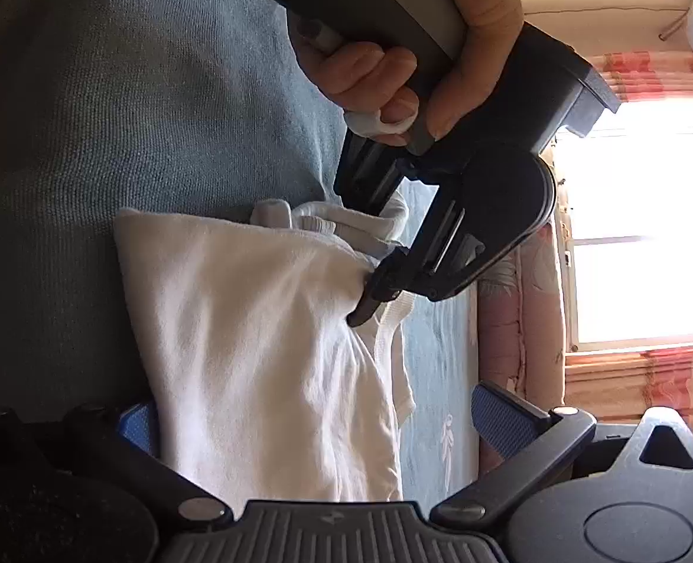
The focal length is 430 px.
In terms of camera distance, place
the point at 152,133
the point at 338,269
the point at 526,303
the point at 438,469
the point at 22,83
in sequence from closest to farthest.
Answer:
the point at 22,83, the point at 152,133, the point at 338,269, the point at 438,469, the point at 526,303

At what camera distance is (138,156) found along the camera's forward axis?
0.426 ft

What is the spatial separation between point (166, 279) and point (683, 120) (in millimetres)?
3243

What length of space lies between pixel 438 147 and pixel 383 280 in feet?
0.229

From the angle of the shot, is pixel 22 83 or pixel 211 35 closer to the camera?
pixel 22 83

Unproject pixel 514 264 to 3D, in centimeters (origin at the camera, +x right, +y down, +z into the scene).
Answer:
(41.2, -4.1, 102.5)

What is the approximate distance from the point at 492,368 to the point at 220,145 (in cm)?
96.8

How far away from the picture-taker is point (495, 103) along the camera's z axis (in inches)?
6.16

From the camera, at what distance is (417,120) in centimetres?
15.5

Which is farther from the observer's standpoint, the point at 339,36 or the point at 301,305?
the point at 301,305

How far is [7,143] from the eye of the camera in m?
0.090

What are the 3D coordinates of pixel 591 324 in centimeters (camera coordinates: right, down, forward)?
(156.5, 27.7, 249.3)

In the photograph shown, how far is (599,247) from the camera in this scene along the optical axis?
247.9 centimetres

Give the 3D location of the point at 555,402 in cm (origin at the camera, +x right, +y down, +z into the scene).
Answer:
(53.1, 30.6, 99.5)

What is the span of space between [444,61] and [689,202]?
10.125 feet

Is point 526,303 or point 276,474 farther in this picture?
point 526,303

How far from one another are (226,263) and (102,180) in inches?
2.00

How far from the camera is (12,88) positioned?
0.089 metres

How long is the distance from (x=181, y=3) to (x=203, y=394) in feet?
0.497

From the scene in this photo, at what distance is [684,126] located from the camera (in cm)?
218.0

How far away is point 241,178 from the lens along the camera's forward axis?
181mm

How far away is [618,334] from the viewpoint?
241.6 centimetres

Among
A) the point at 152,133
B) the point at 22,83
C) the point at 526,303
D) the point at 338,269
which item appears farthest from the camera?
the point at 526,303
